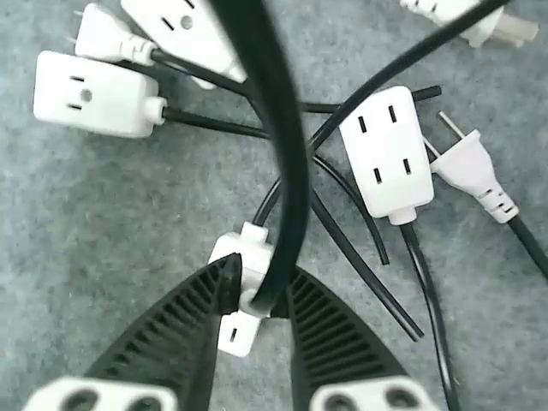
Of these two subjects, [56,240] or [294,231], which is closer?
[294,231]

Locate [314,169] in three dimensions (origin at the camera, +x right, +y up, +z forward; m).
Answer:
(0.015, 0.017, 0.181)

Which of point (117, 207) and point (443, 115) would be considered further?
point (117, 207)

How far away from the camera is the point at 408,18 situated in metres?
0.17

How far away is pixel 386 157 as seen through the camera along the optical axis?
15.6 cm

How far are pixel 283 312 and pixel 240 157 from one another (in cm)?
9.1

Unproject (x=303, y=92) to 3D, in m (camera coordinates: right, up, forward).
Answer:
(0.010, 0.052, 0.179)

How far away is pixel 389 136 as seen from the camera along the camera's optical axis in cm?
15.3

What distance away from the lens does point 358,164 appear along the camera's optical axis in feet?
0.52

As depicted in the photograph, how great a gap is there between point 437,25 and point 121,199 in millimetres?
168

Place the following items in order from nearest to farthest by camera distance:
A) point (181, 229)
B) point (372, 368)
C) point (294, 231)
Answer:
point (372, 368)
point (294, 231)
point (181, 229)

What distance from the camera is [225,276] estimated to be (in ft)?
0.37

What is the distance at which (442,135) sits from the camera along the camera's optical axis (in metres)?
0.17

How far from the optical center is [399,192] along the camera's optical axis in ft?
0.52

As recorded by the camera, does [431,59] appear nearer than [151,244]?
Yes

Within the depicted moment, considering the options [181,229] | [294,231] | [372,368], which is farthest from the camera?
[181,229]

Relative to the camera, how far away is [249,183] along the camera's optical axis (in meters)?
0.18

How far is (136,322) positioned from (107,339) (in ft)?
0.42

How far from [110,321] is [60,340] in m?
0.03

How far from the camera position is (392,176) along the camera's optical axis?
157 millimetres

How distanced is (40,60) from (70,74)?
0.051 ft

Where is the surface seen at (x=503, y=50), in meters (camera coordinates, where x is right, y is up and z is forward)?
(0.096, 0.067, 0.168)

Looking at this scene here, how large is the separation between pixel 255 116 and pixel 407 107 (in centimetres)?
6.9
